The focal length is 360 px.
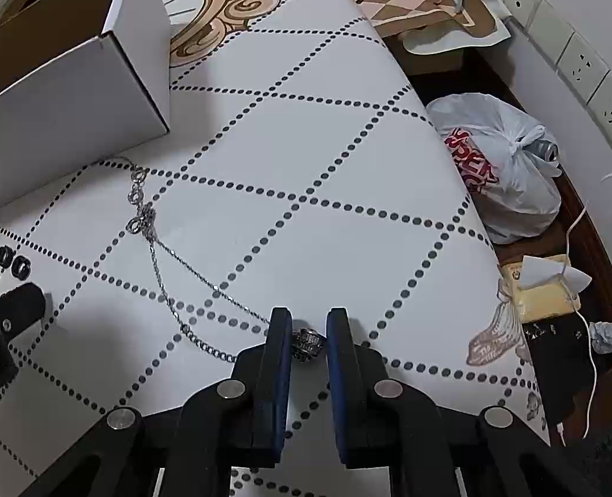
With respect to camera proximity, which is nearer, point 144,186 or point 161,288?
point 161,288

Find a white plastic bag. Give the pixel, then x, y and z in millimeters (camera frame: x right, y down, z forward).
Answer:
[503,164], at (282, -116, 447)

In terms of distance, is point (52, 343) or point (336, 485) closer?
point (336, 485)

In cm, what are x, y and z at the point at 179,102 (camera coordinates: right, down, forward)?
(-7.3, -8.3, 18.5)

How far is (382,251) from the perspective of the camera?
0.467 feet

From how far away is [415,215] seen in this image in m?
0.146

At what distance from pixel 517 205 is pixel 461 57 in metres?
0.351

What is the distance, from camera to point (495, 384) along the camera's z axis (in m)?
0.118

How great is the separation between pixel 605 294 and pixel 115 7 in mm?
744

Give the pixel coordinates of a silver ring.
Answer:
(308, 342)

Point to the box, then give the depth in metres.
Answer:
[43, 135], 0.143 metres

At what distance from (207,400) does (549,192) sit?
24.38 inches

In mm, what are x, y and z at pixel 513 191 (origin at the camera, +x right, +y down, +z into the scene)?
(310, -82, 469)

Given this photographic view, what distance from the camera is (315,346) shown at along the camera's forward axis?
13.0 centimetres

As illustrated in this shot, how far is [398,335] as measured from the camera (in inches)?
5.11

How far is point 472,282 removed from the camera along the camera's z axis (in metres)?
0.133

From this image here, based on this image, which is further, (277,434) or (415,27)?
(415,27)

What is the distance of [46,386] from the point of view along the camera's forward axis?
0.133m

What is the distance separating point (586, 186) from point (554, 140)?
12.7 centimetres

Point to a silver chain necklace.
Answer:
(148, 230)

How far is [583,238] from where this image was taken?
51.5 cm
